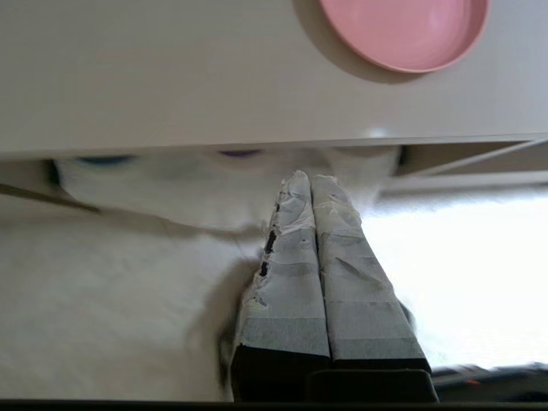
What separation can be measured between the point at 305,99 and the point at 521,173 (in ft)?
2.952

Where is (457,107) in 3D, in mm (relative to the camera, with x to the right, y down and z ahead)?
(202, -108, 403)

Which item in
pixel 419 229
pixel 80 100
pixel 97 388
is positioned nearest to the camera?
pixel 80 100

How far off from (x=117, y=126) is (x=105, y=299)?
96.3 centimetres

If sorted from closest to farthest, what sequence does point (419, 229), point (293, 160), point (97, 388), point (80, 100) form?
point (80, 100)
point (293, 160)
point (97, 388)
point (419, 229)

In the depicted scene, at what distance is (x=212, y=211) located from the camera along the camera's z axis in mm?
817

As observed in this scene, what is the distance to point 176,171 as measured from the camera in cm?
74.8

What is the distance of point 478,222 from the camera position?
1.406m

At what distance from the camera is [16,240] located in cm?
107.5

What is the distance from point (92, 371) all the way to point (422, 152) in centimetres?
112.7

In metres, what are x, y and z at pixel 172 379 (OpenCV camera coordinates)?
(-0.318, 0.551, 1.167)

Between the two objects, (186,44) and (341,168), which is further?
(341,168)

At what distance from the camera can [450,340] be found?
1368 millimetres

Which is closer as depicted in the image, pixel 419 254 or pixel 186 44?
pixel 186 44

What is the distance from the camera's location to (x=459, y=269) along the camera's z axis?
1.385 meters

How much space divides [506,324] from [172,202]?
4.520 feet

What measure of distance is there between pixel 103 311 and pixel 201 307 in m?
0.298

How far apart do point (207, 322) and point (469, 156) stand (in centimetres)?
90.2

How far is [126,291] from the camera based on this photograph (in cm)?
115.4

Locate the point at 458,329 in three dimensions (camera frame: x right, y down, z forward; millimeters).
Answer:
(701, 468, 1378)

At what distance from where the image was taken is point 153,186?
744mm

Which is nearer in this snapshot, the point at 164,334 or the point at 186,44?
the point at 186,44

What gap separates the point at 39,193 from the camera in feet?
2.145
